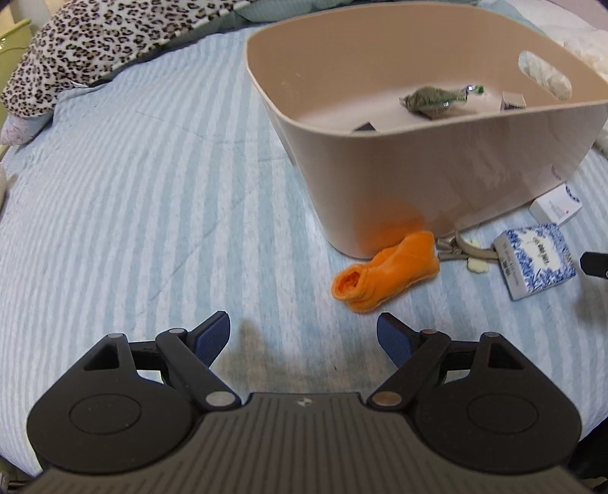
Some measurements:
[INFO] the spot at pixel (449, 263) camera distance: 18 cm.
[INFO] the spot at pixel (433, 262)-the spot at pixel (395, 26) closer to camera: The spot at pixel (433, 262).
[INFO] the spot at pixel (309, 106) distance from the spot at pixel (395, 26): 13 cm.
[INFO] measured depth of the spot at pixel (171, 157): 27 cm.
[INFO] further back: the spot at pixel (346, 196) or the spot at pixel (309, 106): The spot at pixel (309, 106).
